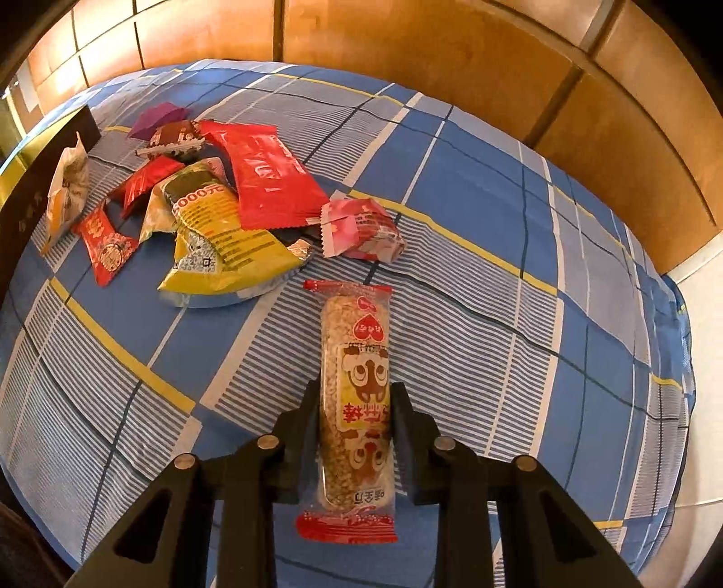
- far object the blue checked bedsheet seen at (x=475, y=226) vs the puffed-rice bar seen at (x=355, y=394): The blue checked bedsheet.
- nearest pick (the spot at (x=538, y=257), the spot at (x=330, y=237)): The spot at (x=330, y=237).
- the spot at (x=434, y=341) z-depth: 13.7 centimetres.
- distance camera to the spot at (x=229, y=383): 11.3 centimetres.
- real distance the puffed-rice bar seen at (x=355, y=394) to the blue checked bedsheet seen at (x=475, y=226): 14.3 centimetres.
